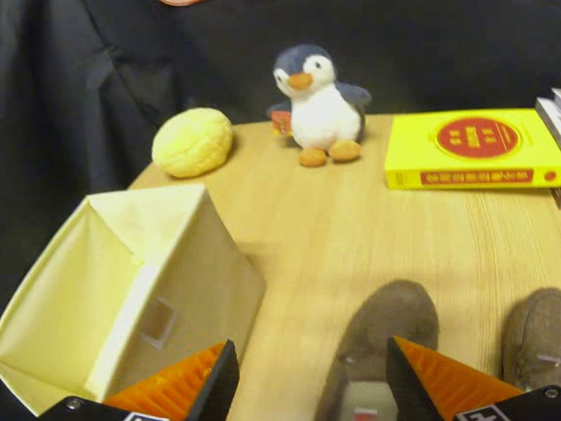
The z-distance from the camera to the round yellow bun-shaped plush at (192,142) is 21.9 in.
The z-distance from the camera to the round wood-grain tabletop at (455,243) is 13.4 in.
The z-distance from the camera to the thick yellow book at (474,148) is 14.9 in.
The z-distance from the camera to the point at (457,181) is 15.1 in.
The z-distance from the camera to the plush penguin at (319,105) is 19.1 in.
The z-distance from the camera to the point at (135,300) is 15.6 in.
